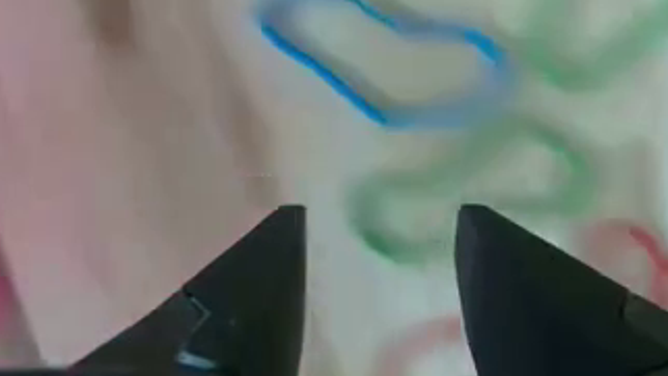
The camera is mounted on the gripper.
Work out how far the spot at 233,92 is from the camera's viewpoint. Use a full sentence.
From where the picture was taken, the spot at 233,92 is about 209 mm away.
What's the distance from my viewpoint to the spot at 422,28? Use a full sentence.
Seen from the camera, the spot at 422,28 lies at a depth of 198 mm.
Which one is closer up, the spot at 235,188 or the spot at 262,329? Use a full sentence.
The spot at 235,188 and the spot at 262,329 differ in depth, and the closer of them is the spot at 262,329.
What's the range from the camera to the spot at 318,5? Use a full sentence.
Measured from the camera, the spot at 318,5 is 200 mm away.
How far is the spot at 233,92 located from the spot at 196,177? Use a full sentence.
In the real scene, the spot at 233,92 and the spot at 196,177 are separated by 30 mm, point to point.
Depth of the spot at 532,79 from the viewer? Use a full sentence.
From the viewpoint of this photo, the spot at 532,79 is 198 mm away.
